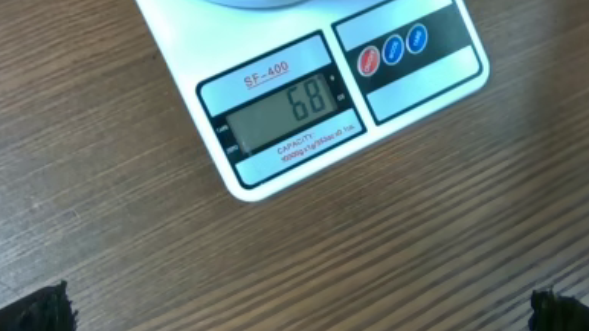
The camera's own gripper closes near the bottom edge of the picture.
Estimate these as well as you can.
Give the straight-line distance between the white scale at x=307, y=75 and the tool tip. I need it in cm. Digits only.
16.1
